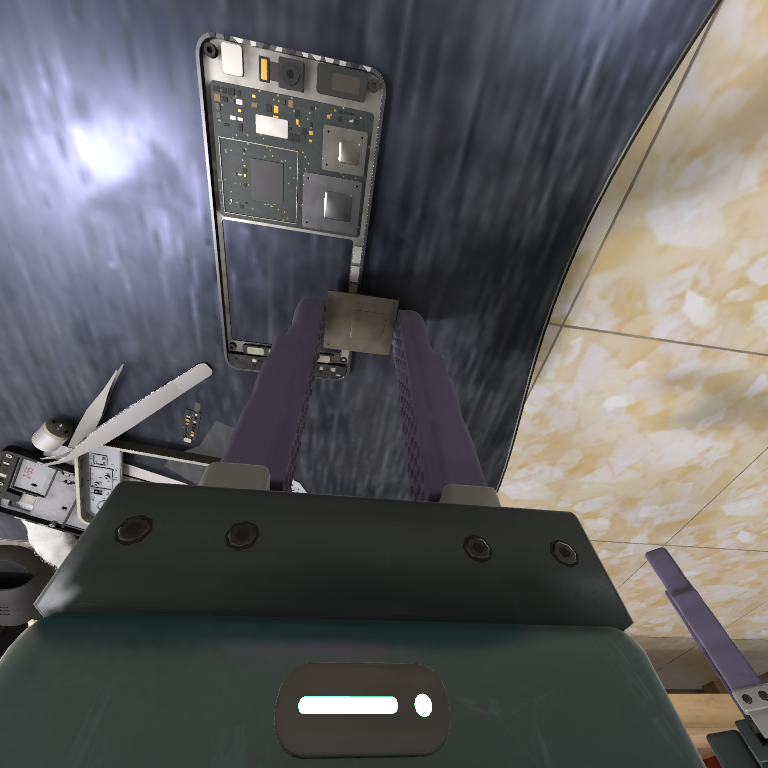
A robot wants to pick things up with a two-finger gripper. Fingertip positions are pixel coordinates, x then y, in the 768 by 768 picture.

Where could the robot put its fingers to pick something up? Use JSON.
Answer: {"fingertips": [[106, 393], [155, 430]]}

